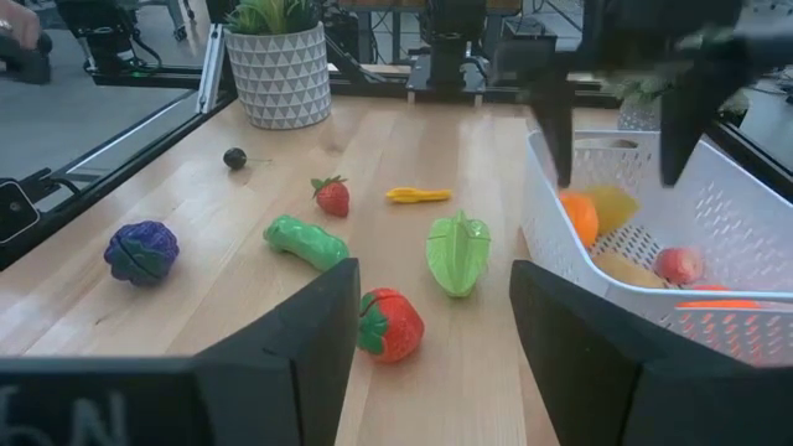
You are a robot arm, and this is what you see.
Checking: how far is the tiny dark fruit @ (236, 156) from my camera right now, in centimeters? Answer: about 46.6 cm
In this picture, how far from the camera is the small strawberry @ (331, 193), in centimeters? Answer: about 38.8 cm
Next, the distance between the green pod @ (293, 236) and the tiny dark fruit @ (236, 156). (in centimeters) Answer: about 18.6 cm
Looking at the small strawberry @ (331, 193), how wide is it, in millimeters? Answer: about 31 mm
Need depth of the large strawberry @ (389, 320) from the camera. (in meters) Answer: about 0.246 m
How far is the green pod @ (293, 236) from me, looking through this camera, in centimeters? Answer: about 33.5 cm
